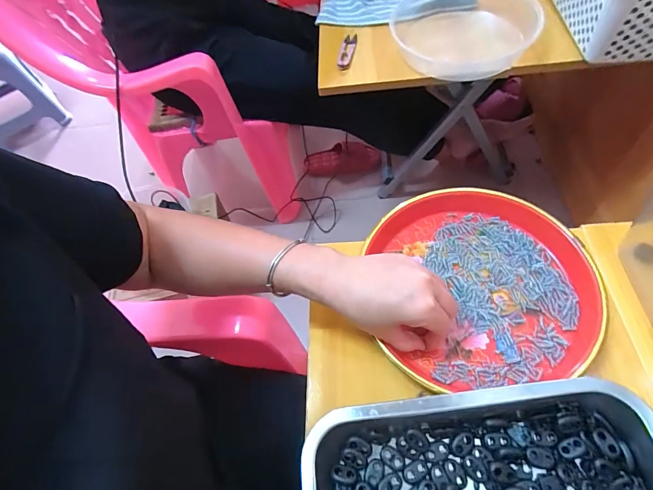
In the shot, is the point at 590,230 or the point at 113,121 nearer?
the point at 590,230

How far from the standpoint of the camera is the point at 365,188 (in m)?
1.127

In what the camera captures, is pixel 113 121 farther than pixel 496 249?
Yes

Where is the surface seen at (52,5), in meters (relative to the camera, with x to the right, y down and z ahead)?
(-0.775, -0.676, 1.039)

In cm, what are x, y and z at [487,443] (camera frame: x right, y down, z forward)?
(13.4, 16.6, 30.6)

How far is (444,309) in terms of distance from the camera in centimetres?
31.4

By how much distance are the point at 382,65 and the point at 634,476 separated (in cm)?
76.3

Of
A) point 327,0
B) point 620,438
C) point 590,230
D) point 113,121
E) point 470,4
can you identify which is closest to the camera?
point 620,438

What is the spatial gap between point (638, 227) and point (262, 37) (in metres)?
0.859

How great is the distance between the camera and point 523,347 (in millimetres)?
342

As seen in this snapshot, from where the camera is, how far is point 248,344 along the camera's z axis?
1.317 feet

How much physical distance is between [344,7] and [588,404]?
0.818 m

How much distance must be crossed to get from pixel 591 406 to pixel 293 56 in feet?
2.962

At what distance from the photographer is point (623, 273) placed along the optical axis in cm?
37.9

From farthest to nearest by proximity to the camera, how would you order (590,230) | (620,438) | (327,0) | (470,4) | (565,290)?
1. (327,0)
2. (470,4)
3. (590,230)
4. (565,290)
5. (620,438)

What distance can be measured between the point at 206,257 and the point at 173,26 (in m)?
0.768

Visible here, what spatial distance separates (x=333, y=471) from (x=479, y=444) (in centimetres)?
12.4

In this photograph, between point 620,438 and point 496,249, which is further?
point 496,249

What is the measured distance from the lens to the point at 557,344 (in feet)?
1.116

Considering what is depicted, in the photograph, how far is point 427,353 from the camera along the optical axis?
0.350 meters

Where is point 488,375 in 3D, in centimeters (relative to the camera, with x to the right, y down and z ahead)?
(14.6, 11.7, 33.1)

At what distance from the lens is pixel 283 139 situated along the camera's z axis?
2.966 feet

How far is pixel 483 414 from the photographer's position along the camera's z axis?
0.997 feet
